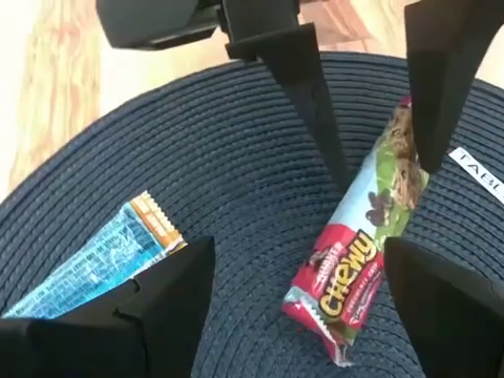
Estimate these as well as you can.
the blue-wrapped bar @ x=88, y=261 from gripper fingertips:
10.4 centimeters
